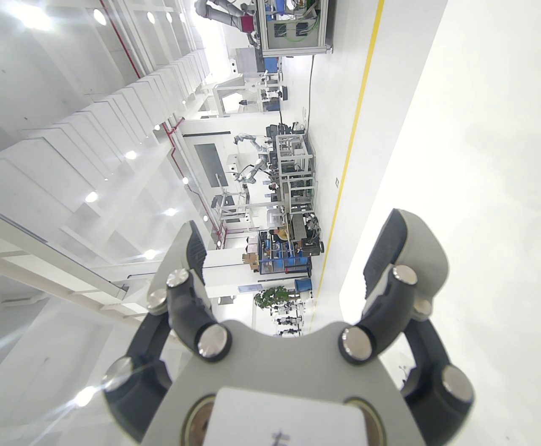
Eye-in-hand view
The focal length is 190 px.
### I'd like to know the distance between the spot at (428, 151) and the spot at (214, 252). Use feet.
about 24.5 ft

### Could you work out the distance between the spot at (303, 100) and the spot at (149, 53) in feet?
about 18.2 ft

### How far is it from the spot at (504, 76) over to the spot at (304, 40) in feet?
about 10.0 ft

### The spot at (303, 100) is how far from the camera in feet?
about 15.4 ft

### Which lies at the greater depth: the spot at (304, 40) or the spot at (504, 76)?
the spot at (304, 40)

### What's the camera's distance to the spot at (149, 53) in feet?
about 20.0 ft

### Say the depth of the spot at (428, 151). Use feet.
about 0.9 ft

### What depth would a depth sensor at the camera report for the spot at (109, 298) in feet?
about 19.3 ft

